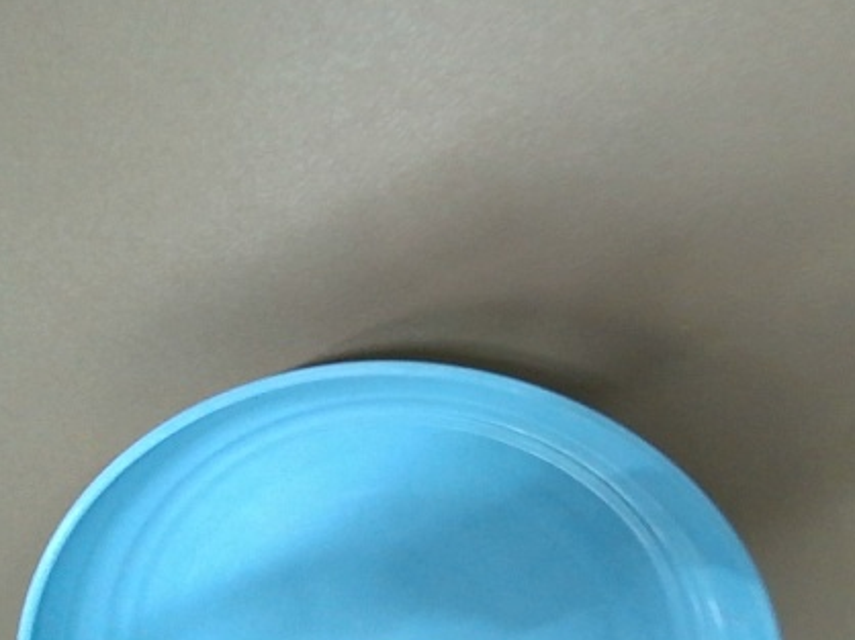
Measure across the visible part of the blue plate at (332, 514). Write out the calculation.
Physical size ≈ 17.6 cm
Edges: (32, 585), (760, 578)
Size in the image = √((760 - 32)² + (585 - 578)²) = 728 px
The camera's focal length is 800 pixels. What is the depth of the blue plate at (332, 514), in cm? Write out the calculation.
Depth = focal length · physical size / size in the image = 800 · 17.6 / 728 = 19.3 cm
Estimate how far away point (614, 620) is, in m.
0.21
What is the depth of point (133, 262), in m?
0.19
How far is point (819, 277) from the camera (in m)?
0.20
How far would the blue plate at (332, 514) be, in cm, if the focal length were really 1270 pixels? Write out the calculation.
Depth = focal length · physical size / size in the image = 1270 · 17.6 / 728 = 30.7 cm
